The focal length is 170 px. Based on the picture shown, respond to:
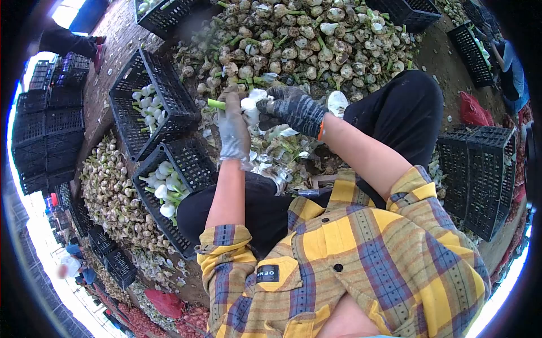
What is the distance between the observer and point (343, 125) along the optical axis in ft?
0.84

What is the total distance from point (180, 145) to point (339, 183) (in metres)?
0.57

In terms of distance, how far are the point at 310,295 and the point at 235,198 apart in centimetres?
20.3

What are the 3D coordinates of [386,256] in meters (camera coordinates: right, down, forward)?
(0.139, 0.109, 0.158)

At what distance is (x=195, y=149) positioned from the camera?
2.238 feet

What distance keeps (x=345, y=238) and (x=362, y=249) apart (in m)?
0.03

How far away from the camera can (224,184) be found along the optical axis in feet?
0.97

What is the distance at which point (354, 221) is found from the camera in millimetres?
222

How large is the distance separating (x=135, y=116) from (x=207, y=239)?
78.7cm

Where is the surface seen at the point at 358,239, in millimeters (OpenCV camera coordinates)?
(116, 97, 198)

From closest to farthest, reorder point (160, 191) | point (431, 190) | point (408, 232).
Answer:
point (408, 232) → point (431, 190) → point (160, 191)

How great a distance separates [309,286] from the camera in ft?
0.61

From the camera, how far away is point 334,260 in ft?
0.63

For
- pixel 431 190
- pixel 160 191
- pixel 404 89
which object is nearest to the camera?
pixel 431 190

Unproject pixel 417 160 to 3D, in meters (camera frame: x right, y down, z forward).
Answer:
(0.318, -0.015, 0.282)

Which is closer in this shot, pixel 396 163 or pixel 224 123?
pixel 396 163

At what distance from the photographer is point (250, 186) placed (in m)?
0.53

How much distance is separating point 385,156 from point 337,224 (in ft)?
0.43

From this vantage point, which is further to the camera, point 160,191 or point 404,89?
point 160,191

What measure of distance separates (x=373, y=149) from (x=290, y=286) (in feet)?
0.78

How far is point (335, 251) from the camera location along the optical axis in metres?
0.20

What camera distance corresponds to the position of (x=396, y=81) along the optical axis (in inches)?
10.48

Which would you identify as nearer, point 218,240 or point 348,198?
point 218,240
